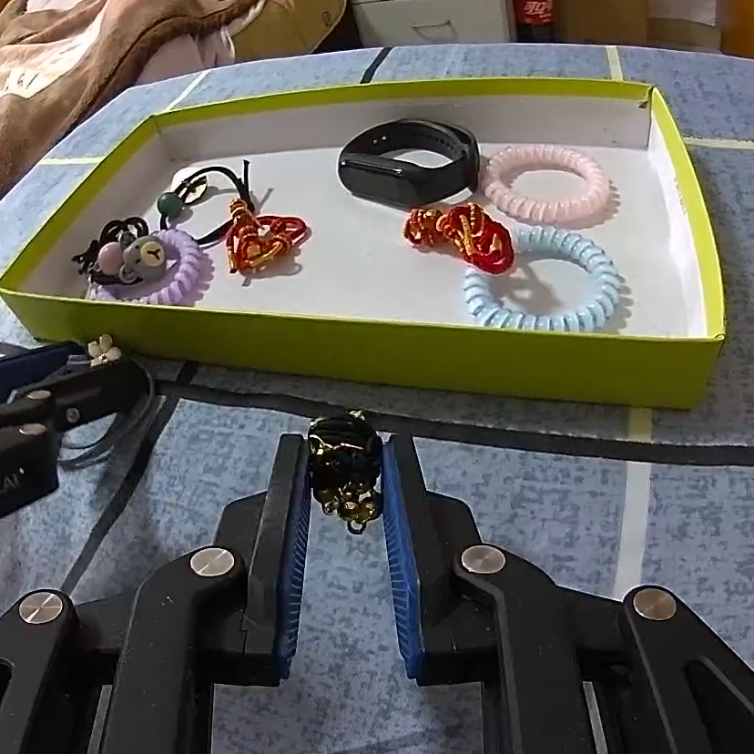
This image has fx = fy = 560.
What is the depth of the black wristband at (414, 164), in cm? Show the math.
Real size ≈ 6.1 cm
Opposite edges: (338, 164), (479, 164)
Apparent size = 479 − 338 = 141 px
Distance from the camera = focal length × real size / apparent size = 560 × 6.1 / 141 = 24.2 cm
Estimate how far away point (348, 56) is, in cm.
37.2
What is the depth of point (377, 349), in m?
0.16
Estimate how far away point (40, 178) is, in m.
0.37
